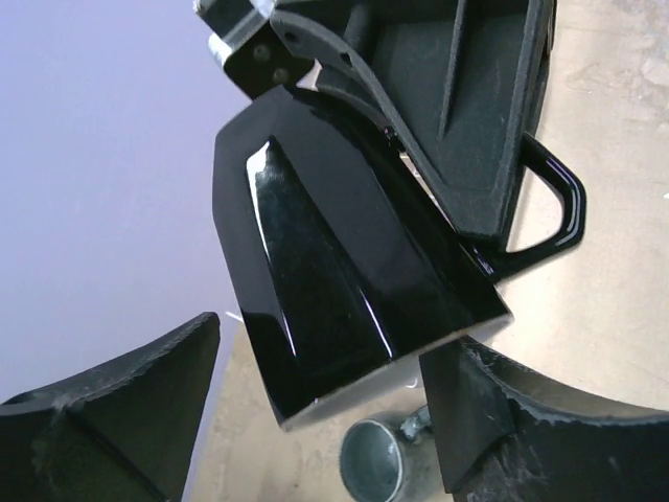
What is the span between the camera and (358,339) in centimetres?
10.5

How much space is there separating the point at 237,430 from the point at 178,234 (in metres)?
0.341

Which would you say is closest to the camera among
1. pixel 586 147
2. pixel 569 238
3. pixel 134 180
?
pixel 569 238

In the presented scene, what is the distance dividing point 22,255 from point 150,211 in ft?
0.574

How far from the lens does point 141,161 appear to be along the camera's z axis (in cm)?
62.2

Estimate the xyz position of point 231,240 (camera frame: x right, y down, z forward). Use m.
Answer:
(-0.036, -0.005, 0.135)

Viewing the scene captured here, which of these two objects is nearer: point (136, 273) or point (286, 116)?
point (286, 116)

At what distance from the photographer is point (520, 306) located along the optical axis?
42.9cm

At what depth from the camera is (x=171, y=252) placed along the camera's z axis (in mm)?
667

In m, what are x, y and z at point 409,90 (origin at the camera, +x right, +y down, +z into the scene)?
(0.024, -0.056, 0.139)

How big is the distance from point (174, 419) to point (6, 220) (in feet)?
1.854

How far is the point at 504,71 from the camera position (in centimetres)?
12.4

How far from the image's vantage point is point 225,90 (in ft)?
2.327

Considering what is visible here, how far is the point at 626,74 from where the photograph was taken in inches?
16.51

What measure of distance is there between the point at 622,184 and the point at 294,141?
0.395m

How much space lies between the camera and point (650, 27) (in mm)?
417

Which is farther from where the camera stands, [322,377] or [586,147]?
[586,147]

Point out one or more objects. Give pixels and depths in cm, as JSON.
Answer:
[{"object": "grey-teal mug", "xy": [382, 460], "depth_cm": 45.9}]
